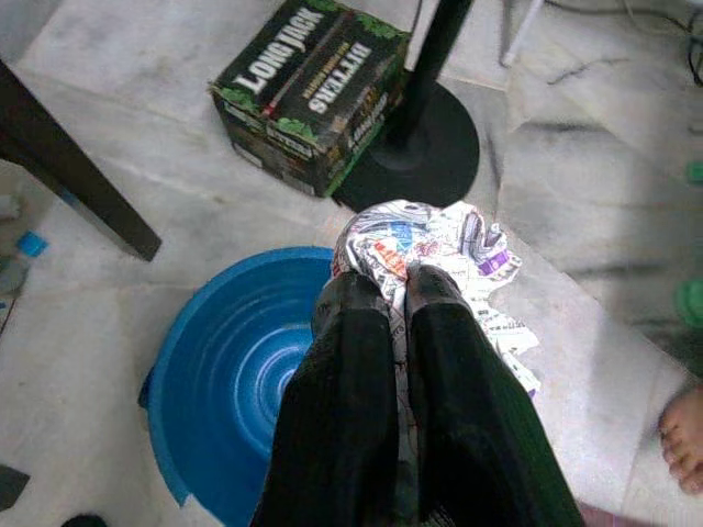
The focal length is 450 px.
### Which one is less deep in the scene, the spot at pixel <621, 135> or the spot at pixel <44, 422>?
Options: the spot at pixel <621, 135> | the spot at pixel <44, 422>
the spot at pixel <44, 422>

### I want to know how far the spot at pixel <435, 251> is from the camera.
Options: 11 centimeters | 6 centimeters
11 centimeters

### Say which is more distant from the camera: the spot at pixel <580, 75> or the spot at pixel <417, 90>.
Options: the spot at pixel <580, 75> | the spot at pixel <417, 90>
the spot at pixel <580, 75>

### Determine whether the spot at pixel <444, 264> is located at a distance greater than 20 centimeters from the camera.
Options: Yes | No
No

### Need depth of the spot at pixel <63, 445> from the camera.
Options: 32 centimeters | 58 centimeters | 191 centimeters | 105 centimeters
58 centimeters

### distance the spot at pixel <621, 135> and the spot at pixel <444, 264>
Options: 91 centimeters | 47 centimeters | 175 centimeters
91 centimeters

